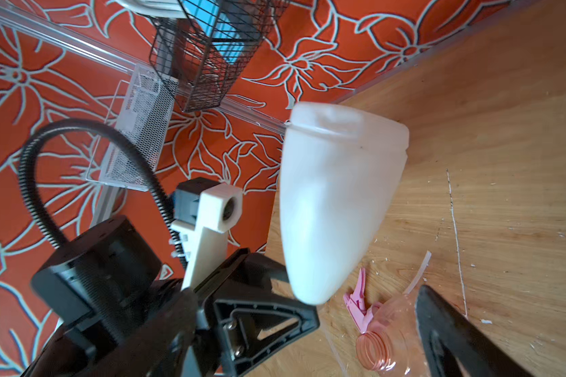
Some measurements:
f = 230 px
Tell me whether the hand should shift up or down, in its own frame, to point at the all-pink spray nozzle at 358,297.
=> You'd move down.
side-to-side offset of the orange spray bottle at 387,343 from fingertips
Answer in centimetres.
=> 7.2 cm right.
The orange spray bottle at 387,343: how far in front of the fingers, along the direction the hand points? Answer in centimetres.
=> 5.8 cm.
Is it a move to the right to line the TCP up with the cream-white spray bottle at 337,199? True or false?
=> True
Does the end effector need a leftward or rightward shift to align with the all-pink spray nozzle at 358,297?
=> Right for the all-pink spray nozzle at 358,297.
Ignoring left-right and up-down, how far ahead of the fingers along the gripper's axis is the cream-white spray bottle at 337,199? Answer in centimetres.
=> Close to 4.8 cm.
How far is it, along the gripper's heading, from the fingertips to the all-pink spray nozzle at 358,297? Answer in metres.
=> 0.181 m forward.
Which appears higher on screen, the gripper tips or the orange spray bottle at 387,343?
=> The gripper tips are higher in the picture.
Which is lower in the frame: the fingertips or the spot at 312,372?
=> In the frame, the spot at 312,372 appears lower than the fingertips.
